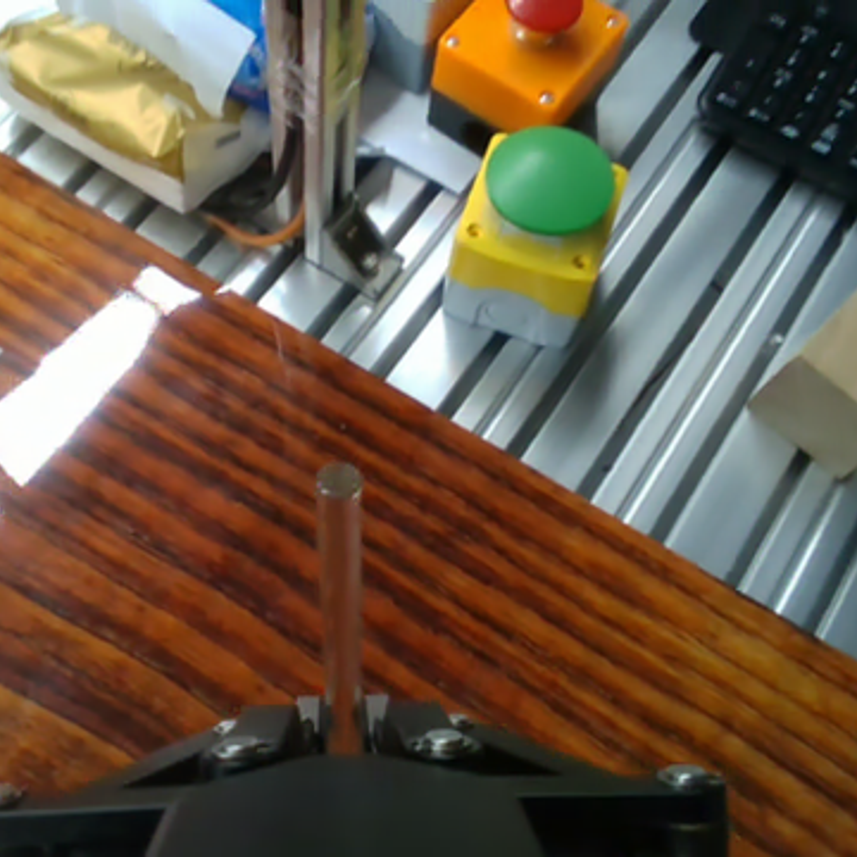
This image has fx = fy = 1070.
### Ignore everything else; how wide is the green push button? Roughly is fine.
Probably around 6cm.

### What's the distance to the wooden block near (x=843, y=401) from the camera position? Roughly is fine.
50cm, roughly.

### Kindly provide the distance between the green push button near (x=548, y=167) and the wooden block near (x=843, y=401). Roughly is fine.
I get 17cm.

